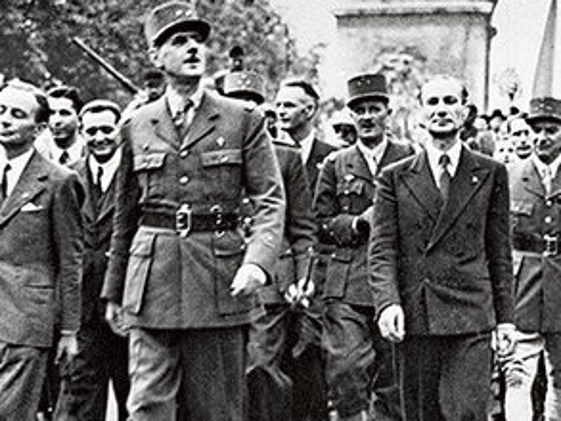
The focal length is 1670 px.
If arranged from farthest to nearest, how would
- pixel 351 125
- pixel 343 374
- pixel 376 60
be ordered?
pixel 376 60 > pixel 351 125 > pixel 343 374

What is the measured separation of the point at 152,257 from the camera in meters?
7.58

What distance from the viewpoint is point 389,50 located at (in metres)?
36.6

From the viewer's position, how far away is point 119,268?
7828 millimetres

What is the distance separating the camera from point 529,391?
9.57 metres

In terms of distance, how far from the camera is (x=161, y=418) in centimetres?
739

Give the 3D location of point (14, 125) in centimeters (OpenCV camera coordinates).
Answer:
(-126, -40, 785)

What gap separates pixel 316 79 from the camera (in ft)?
165

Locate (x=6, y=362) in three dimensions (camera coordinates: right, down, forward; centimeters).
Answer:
(-125, 69, 756)

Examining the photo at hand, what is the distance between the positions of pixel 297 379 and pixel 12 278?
3.76 metres

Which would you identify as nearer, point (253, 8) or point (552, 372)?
point (552, 372)

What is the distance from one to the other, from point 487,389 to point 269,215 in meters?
1.30

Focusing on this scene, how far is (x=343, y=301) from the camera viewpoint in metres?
9.93

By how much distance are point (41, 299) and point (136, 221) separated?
588 millimetres

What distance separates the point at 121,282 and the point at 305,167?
283 cm

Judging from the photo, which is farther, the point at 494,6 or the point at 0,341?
the point at 494,6

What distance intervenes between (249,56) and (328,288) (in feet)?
126

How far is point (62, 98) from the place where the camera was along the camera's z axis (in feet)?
37.2

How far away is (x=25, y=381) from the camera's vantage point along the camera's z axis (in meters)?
7.52

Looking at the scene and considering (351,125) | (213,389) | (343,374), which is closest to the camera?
(213,389)

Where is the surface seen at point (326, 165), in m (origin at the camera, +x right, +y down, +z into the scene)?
(0.28, -0.28, 10.41)

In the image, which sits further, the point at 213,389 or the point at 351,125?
the point at 351,125

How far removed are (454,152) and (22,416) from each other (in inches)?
94.6
